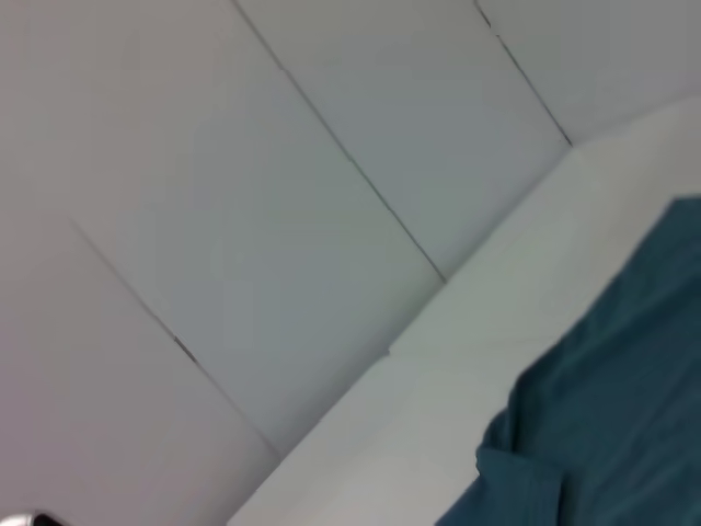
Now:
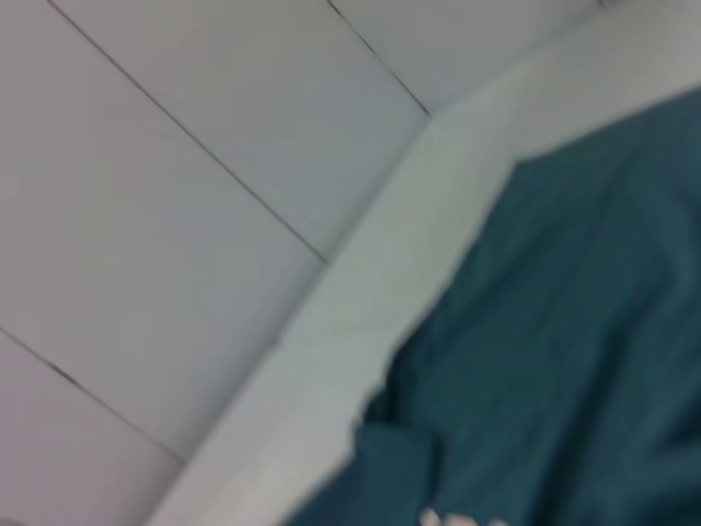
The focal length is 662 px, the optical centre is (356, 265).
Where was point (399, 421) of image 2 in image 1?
[523, 452]
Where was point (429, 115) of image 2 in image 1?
[572, 144]
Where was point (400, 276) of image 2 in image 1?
[528, 303]
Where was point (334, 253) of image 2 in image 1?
[454, 273]
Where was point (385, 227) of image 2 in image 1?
[513, 252]
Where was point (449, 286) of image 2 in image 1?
[587, 320]
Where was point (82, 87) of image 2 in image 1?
[240, 80]
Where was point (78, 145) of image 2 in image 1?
[228, 134]
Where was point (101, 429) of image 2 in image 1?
[209, 408]
